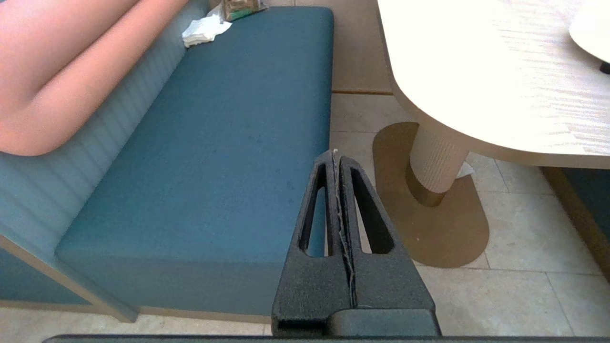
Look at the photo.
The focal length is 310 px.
Of the surface at x=471, y=71 and the surface at x=221, y=84, the more remote from the camera is the surface at x=221, y=84.
From the viewpoint of this photo, the surface at x=126, y=34 is sixty-nine centimetres away.
The surface at x=126, y=34 and the surface at x=185, y=196 are thirty-nine centimetres apart.
The surface at x=421, y=94 is at a depth of forty centimetres.
